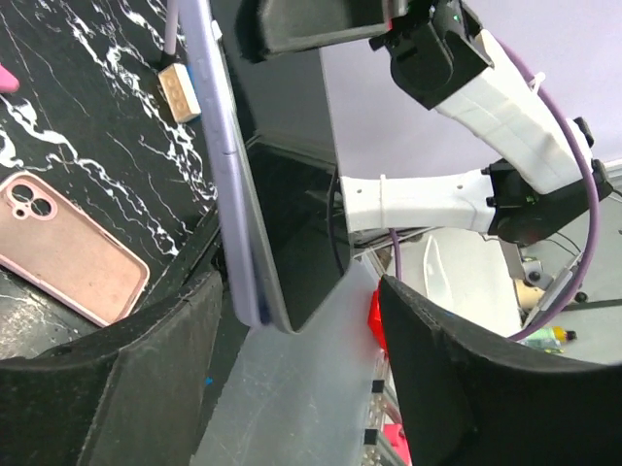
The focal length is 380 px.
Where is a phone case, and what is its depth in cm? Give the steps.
Position in the image: (52, 245)
Opposite edges: (37, 284), (89, 217)
Span in the image = sqrt((89 - 37)^2 + (284 - 217)^2) = 85 px
Physical span: about 7.7 cm
Distance = focal length * physical span / span in the image = 380 * 7.7 / 85 = 34.4 cm
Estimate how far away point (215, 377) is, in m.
0.456
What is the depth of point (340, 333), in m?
0.745
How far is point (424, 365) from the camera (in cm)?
9.4
